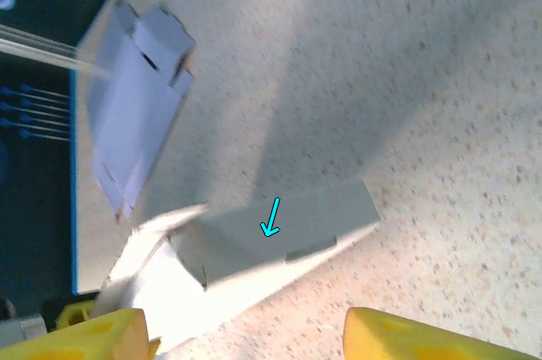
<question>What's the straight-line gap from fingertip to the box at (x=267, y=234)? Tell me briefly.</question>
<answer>About 7.9 cm straight-line.</answer>
